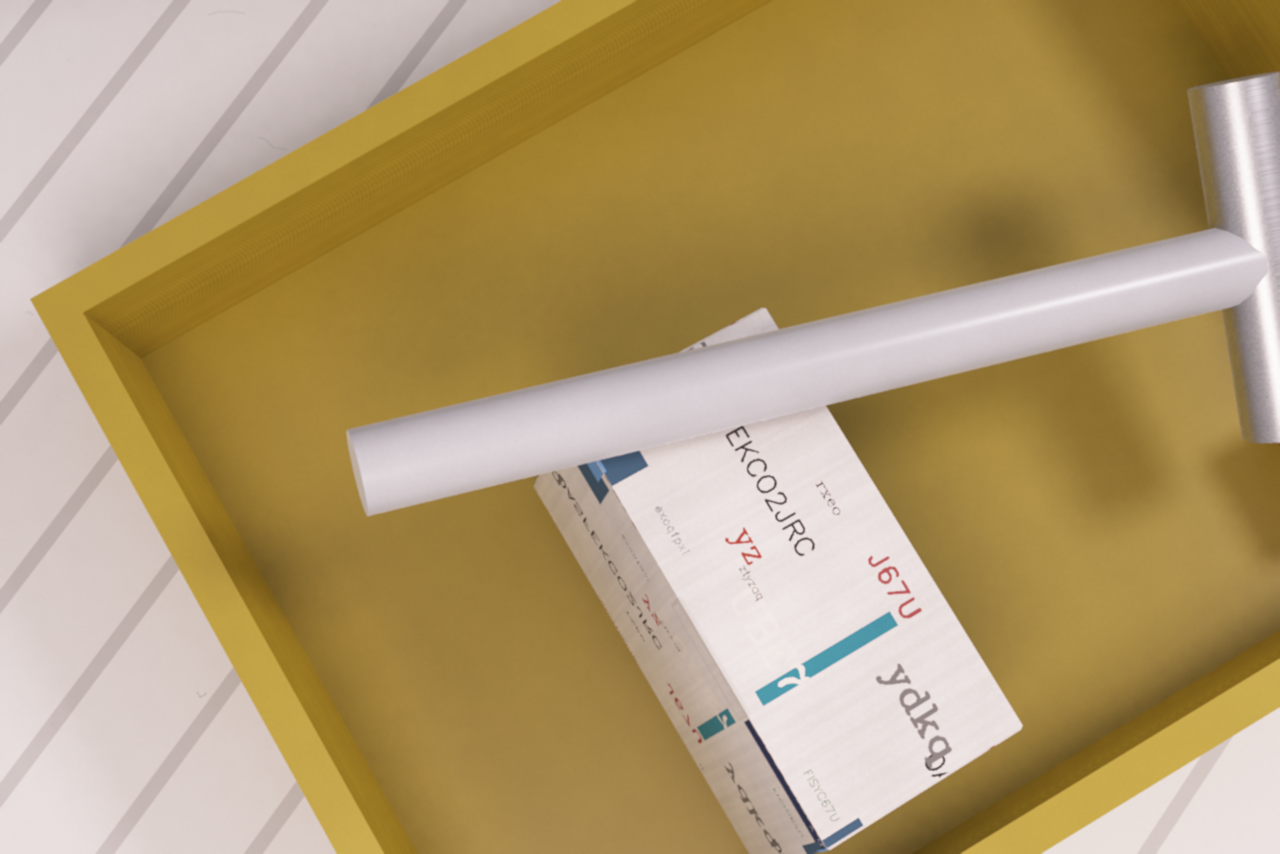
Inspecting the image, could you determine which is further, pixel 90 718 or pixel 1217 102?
pixel 90 718

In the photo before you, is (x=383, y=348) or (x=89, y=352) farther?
(x=383, y=348)

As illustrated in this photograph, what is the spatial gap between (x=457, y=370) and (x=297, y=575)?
88mm

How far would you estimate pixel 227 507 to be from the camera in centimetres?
68.5

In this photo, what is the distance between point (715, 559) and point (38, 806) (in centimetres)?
25.5

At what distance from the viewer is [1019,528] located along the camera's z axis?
682mm

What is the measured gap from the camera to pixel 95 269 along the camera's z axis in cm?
62.5

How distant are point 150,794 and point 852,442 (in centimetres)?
26.3

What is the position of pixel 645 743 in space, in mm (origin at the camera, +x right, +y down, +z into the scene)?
(2, 105, 671)

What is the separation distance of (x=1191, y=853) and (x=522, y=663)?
0.230 m

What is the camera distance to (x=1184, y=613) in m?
0.677

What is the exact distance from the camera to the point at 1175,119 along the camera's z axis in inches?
27.77

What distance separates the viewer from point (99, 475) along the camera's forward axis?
2.264ft

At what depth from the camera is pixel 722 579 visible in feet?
1.903

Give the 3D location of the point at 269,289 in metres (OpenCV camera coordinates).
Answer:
(-0.128, -0.047, 0.697)

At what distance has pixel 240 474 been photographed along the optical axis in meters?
0.687

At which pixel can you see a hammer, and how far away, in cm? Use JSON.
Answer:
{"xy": [890, 339], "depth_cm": 58.2}
